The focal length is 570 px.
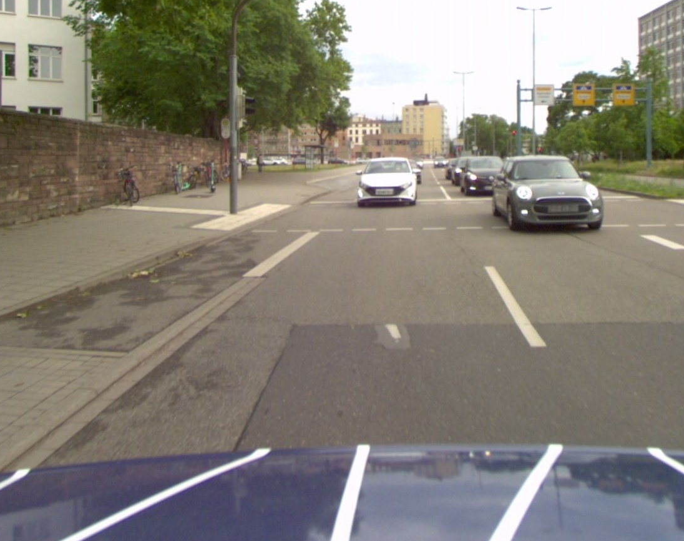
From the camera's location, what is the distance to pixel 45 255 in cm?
927

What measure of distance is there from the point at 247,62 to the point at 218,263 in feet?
68.6

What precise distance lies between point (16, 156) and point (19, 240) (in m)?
2.10

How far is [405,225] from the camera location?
1326cm

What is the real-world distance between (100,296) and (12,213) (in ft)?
18.9

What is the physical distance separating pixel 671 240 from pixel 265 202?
41.5 feet

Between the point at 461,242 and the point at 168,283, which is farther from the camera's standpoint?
the point at 461,242

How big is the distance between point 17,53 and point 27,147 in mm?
23780

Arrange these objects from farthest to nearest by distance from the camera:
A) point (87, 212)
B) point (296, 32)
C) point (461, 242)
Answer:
point (296, 32) > point (87, 212) > point (461, 242)

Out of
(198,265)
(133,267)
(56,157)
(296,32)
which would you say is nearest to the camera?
(133,267)

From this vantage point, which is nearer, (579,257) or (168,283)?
(168,283)

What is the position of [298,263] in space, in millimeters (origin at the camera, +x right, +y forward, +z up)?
(-666, 9043, 153)

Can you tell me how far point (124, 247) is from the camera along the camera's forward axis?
10201 millimetres

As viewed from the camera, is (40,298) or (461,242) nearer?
(40,298)

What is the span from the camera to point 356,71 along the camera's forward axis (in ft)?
141

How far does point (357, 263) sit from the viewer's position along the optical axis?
29.1 feet

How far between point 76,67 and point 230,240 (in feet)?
86.9

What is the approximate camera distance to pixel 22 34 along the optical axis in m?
30.9

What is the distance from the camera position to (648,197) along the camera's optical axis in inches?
672

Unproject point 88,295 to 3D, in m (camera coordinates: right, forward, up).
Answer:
(-3.00, 7.10, -0.24)

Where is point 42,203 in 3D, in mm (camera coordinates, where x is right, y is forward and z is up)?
(-6400, 12412, 1488)

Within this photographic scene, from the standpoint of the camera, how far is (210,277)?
825cm

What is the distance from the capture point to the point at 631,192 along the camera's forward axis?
19.0 meters
